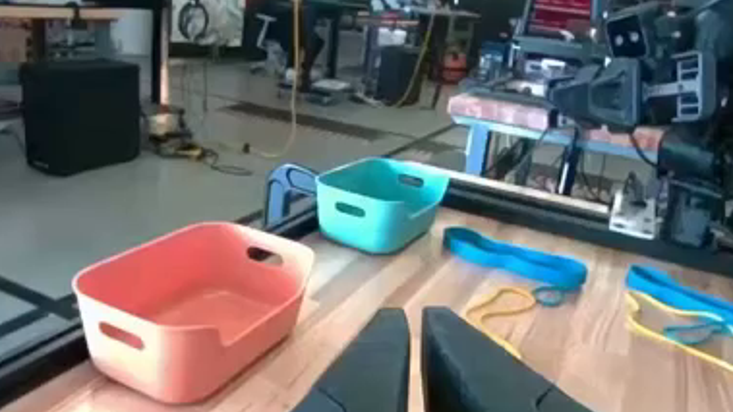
With an aperture of 9cm, is the gripper too narrow for the orange plastic basket at (192, 300)?
Yes.

left or right: which way should the orange plastic basket at (192, 300) move to be centred horizontally in the shot?
Right.

